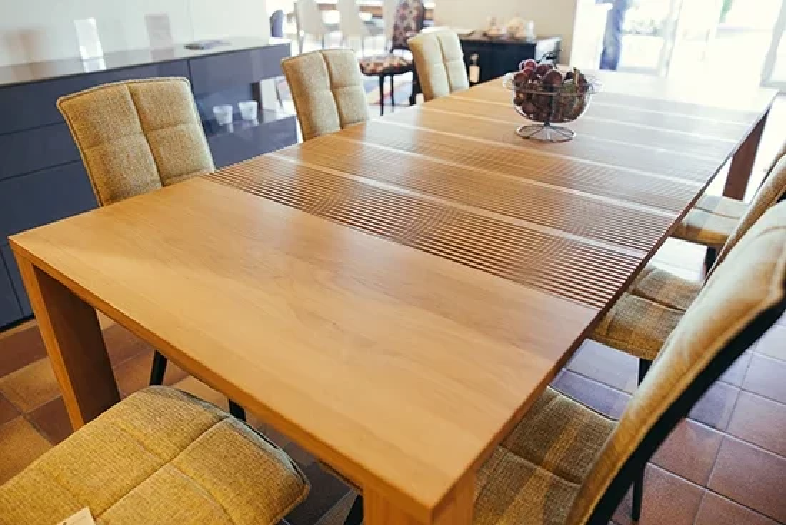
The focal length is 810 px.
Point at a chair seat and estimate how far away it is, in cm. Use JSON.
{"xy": [636, 326], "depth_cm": 227.5}
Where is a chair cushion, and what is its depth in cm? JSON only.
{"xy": [137, 136], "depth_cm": 240.9}
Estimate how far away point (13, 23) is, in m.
3.42
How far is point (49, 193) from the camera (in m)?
3.25
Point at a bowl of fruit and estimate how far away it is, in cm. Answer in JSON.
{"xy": [549, 99], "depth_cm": 268.8}
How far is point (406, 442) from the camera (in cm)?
145.9
